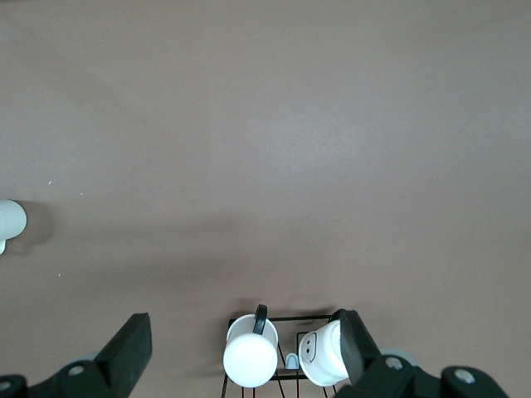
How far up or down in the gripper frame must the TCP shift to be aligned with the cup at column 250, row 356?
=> Down: 22.0 centimetres
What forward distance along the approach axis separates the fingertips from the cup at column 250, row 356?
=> Roughly 30.8 centimetres
